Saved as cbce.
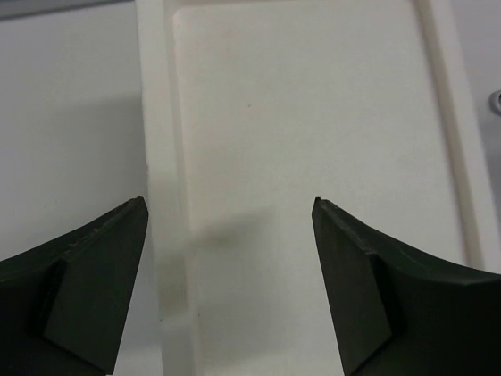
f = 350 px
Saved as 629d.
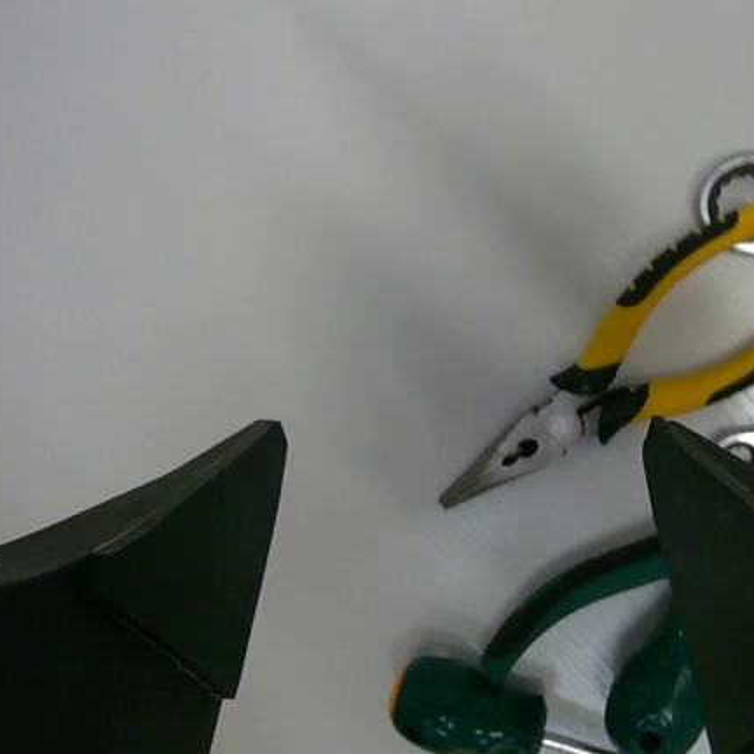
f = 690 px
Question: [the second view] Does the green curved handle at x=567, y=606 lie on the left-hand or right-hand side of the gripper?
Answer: right

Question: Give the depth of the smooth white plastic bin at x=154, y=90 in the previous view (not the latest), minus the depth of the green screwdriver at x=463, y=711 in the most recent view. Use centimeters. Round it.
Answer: -8 cm

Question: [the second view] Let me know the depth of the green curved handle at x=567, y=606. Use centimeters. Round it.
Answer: around 25 cm

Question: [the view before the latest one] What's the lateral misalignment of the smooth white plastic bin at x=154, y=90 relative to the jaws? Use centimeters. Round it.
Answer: left 4 cm

